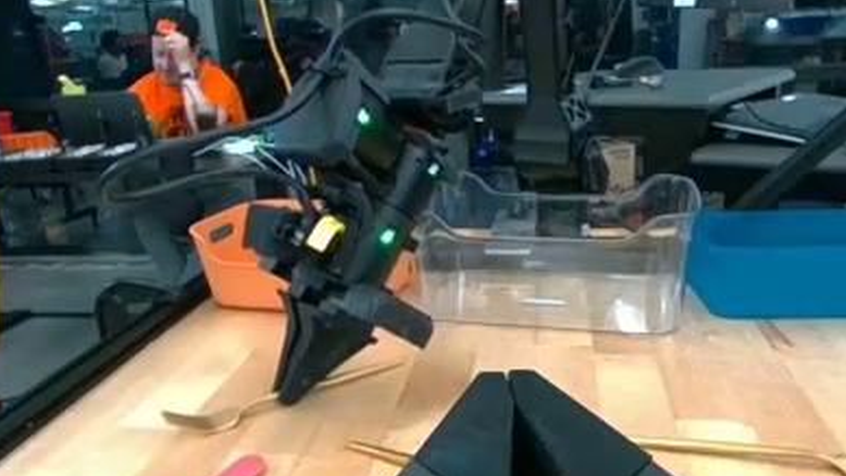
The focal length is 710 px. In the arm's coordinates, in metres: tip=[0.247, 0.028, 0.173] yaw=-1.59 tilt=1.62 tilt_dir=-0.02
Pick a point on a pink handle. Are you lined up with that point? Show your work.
Pink handle: at (244, 472)
Going straight down, the gripper lands: below the picture
Error right in the picture ~ -0.129 m
Error up in the picture ~ 0.264 m
Picture right, in the arm's axes = (cos(yaw), sin(yaw)) = (cos(-1.59), sin(-1.59)) = (-0.019, -1.000)
Picture up, in the arm's axes = (-sin(yaw), cos(yaw)) = (1.000, -0.019)
Move = error right * picture right + error up * picture up = -0.129 * (-0.019, -1.000) + 0.264 * (1.000, -0.019) = (0.266, 0.124) m
Target = tip + move = (0.247, 0.028) + (0.266, 0.124) = (0.513, 0.152) m
Distance to move = sqrt(0.266**2 + 0.124**2) = 0.293 m
Lined up (within 0.02 m)? 0.293 >= 0.02, so no
